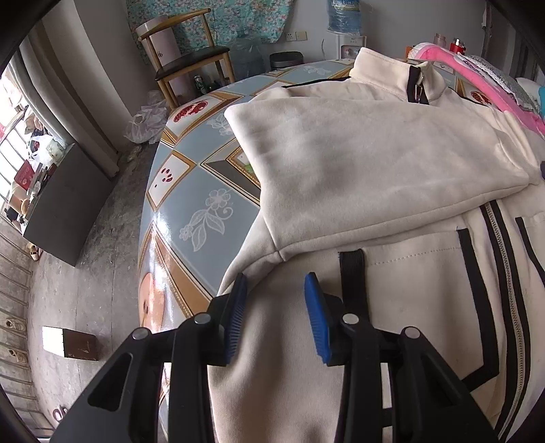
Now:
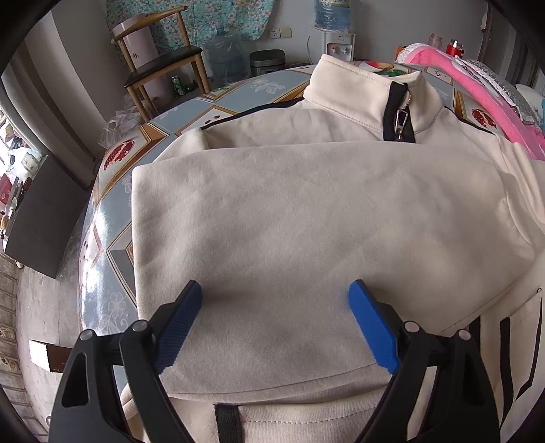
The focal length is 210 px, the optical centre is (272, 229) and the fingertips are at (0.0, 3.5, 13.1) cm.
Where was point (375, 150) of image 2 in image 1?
[406, 106]
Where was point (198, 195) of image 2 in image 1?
[297, 119]
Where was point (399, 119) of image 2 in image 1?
[417, 91]
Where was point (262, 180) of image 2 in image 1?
[340, 114]
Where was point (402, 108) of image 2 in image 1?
[418, 83]
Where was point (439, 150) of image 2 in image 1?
[446, 111]
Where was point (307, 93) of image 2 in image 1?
[353, 73]
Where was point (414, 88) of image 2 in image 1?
[425, 71]
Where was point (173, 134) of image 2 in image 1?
[249, 95]
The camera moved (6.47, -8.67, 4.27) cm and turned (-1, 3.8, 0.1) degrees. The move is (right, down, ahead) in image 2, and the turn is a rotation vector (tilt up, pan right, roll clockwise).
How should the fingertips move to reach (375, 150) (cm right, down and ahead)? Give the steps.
In image 1: (406, 106)
Lens distortion: too large to triangulate
Depth ≈ 14.6 cm
Right of the camera ≈ 8.4 cm
Down from the camera ≈ -6.4 cm
From the fingertips = (right, down, depth) − fingertips = (8.4, -6.4, 14.6) − (0.0, 3.5, 13.1) = (8.4, -9.9, 1.5) cm
Between the fingers? no
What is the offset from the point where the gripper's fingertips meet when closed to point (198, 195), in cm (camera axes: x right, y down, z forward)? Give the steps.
In image 1: (297, 119)
Lens distortion: too large to triangulate
Depth ≈ 14.0 cm
Right of the camera ≈ -5.2 cm
Down from the camera ≈ -2.4 cm
From the fingertips = (right, down, depth) − fingertips = (-5.2, -2.4, 14.0) − (0.0, 3.5, 13.1) = (-5.2, -5.9, 0.9) cm
Between the fingers? no
